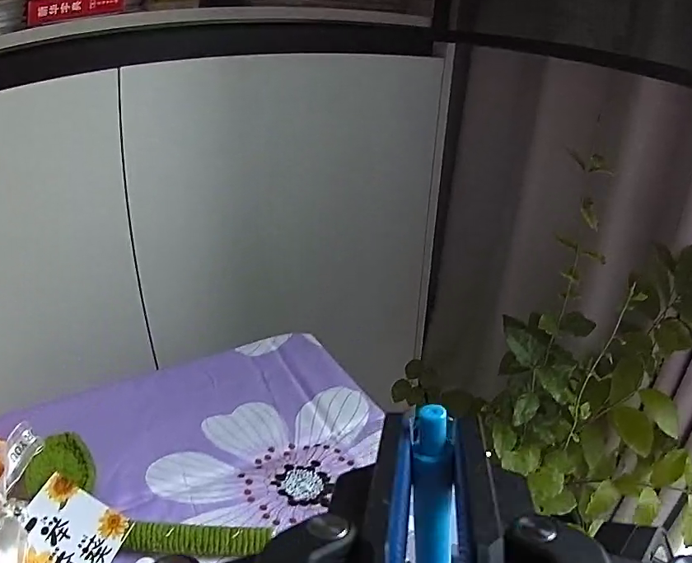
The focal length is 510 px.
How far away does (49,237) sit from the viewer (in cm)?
59.0

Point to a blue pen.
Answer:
[434, 555]

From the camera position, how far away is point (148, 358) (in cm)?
74.5

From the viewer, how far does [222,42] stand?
0.620 meters

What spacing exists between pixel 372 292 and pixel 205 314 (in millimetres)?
317

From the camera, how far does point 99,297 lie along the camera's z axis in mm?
663

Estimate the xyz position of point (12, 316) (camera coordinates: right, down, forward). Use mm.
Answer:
(-473, 42, 596)

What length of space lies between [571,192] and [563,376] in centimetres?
31.3

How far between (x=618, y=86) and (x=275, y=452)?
641 millimetres

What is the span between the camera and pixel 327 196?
2.610ft

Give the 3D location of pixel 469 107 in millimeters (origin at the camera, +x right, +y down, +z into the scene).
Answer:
(216, -320, 867)

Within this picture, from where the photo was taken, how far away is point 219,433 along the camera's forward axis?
1.474ft

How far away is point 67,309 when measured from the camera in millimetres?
641

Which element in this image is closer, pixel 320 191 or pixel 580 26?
pixel 580 26

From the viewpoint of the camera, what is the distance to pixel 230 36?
0.624 meters

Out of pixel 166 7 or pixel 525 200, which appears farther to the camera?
pixel 525 200

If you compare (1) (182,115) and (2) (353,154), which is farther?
(2) (353,154)

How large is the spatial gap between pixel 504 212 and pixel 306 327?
15.93 inches
